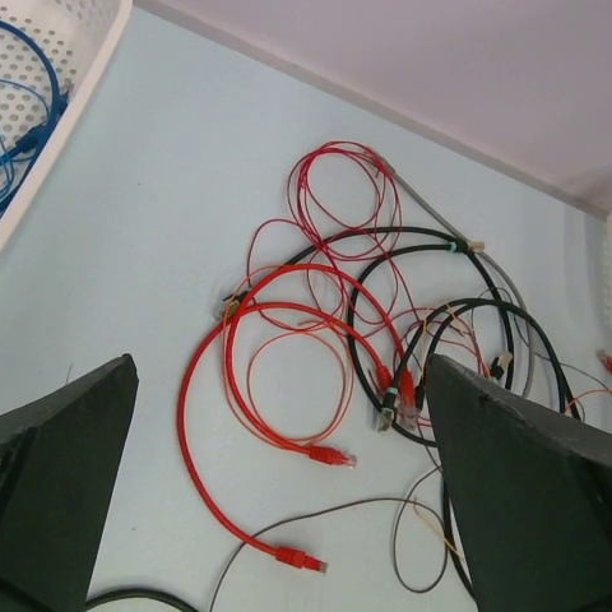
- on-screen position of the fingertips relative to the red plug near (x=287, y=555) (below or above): above
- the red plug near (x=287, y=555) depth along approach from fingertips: 19 mm
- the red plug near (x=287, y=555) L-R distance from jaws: 4 mm right
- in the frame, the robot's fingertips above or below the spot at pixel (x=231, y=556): above
